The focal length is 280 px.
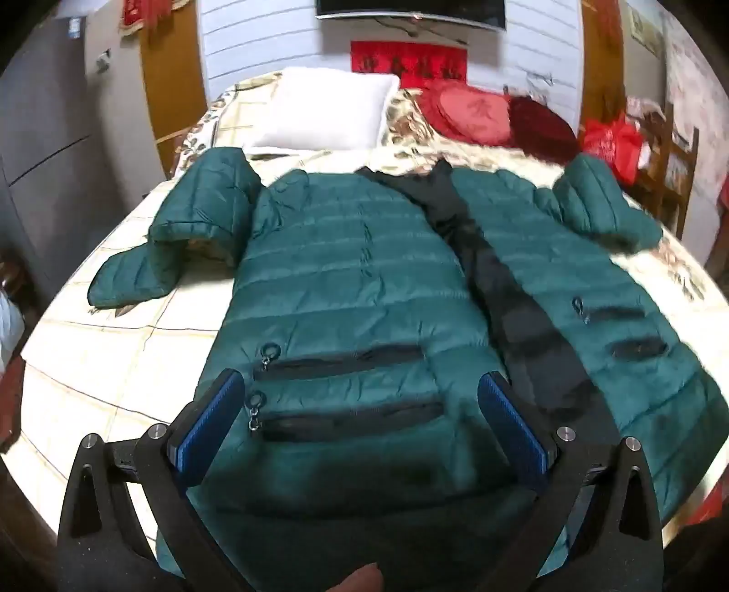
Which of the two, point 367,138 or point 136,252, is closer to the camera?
point 136,252

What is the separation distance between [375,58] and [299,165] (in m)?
0.735

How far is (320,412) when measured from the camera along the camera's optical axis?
15.0cm

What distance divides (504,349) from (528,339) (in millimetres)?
31

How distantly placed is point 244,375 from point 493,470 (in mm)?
160

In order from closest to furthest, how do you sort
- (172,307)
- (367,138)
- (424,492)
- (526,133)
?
(424,492) → (172,307) → (367,138) → (526,133)

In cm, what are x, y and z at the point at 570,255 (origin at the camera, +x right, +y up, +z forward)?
(24.8, 5.0, 26.4)

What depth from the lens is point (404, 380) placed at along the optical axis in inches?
6.34

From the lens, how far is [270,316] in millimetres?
207

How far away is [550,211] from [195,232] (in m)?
0.453

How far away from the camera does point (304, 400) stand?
0.515ft

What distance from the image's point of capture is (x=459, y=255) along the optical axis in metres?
0.250

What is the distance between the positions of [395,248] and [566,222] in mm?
271

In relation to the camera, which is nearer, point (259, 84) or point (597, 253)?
point (597, 253)

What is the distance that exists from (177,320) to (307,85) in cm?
81.0

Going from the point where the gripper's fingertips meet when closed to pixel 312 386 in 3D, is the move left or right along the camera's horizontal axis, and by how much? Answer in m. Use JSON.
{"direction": "left", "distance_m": 0.029}

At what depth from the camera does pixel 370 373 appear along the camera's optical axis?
168mm

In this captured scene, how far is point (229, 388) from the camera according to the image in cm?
9.5

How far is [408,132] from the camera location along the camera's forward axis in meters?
0.879

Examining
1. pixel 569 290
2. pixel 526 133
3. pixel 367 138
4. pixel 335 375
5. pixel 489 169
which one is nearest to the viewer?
pixel 335 375

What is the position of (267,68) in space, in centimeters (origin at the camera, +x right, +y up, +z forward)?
(-38.6, 95.0, 82.4)

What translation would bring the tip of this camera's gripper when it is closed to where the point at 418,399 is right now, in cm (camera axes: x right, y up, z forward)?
(3.3, -2.3, 2.0)

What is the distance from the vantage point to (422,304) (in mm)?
205

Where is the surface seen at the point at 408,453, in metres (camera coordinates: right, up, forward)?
(0.024, -0.080, 0.127)

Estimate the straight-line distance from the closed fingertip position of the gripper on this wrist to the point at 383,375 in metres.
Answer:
0.040

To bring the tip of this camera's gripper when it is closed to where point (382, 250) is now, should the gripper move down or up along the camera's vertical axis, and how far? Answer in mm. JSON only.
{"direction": "up", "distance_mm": 79}

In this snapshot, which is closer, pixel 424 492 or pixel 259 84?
pixel 424 492
